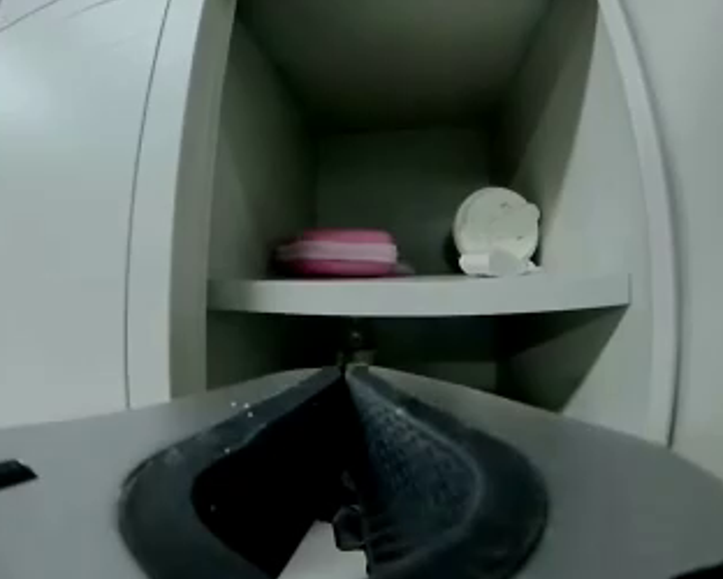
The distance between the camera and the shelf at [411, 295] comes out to 0.20 m.
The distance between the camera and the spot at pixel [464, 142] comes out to 0.52 m.
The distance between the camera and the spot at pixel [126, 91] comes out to 0.17 m.
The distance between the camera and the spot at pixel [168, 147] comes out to 0.17 m.
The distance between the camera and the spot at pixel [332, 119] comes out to 0.48 m.
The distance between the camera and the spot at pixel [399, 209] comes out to 0.54 m.
